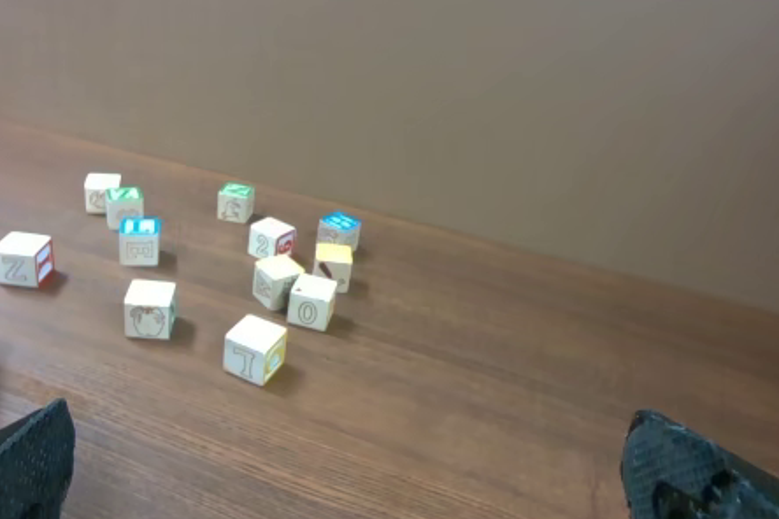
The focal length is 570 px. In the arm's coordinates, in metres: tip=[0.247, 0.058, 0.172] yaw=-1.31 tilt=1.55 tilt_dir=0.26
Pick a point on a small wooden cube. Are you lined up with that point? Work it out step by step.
Small wooden cube: at (25, 249)
Where the gripper would land if it went straight down: below the image
Gap right in the image ≈ -0.220 m
Gap up in the image ≈ 0.297 m
Image right, in the arm's axes = (cos(yaw), sin(yaw)) = (cos(-1.31), sin(-1.31)) = (0.258, -0.966)
Image up, in the arm's axes = (-sin(yaw), cos(yaw)) = (0.966, 0.258)
Move = gap right * image right + gap up * image up = -0.220 * (0.258, -0.966) + 0.297 * (0.966, 0.258) = (0.230, 0.289) m
New position = tip + move = (0.247, 0.058) + (0.230, 0.289) = (0.477, 0.347) m
Length of the move = sqrt(0.230^2 + 0.289^2) = 0.369 m
Lined up (within 0.02 m)? 0.369 >= 0.02, so no
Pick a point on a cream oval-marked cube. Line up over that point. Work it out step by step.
Cream oval-marked cube: at (251, 360)
Where the gripper would land if it went straight down: below the image
Gap right in the image ≈ -0.039 m
Gap up in the image ≈ 0.217 m
Image right, in the arm's axes = (cos(yaw), sin(yaw)) = (cos(-1.31), sin(-1.31)) = (0.258, -0.966)
Image up, in the arm's axes = (-sin(yaw), cos(yaw)) = (0.966, 0.258)
Move = gap right * image right + gap up * image up = -0.039 * (0.258, -0.966) + 0.217 * (0.966, 0.258) = (0.200, 0.094) m
New position = tip + move = (0.247, 0.058) + (0.200, 0.094) = (0.447, 0.152) m
Length of the move = sqrt(0.200^2 + 0.094^2) = 0.221 m
Lined up to begin with (within 0.02 m)? 0.221 >= 0.02, so no
